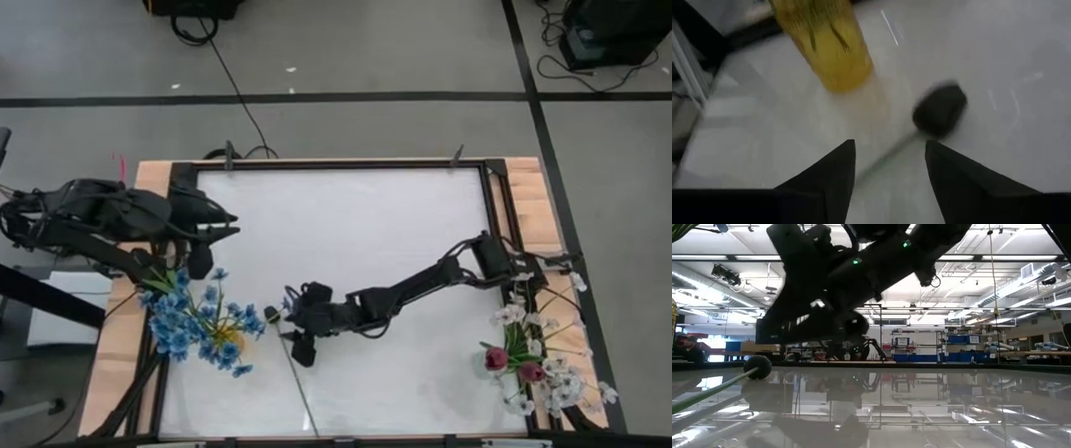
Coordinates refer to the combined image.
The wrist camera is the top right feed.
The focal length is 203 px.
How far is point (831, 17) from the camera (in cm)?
16.5
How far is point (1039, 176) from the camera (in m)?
0.12
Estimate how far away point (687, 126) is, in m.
0.26
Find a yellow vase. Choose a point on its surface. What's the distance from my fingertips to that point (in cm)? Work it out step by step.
Where the fingertips would meet: at (892, 147), depth ≈ 10.9 cm
Yellow vase: at (824, 40), depth ≈ 17.3 cm
Forward = object depth - fingertip depth = 17.3 - 10.9 = 6.4 cm
Right of the fingertips ≈ -5.2 cm
Down from the fingertips ≈ -8.1 cm
Total distance = √(forward² + right² + down²) = √(6.4² + (-5.2)² + (-8.1)²) = 11.6 cm
